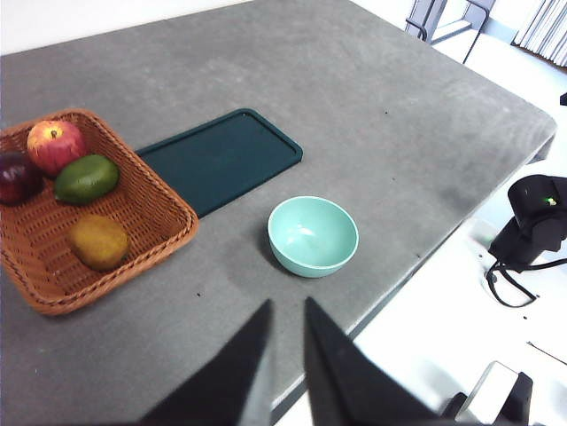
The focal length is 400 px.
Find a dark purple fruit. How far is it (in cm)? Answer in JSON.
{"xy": [15, 175], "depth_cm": 49.5}
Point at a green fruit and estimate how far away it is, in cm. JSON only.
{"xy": [87, 178], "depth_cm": 51.5}
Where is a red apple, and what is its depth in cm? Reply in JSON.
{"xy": [56, 145], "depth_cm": 51.9}
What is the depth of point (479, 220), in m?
0.668
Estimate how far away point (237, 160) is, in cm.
66.5
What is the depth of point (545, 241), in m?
0.550
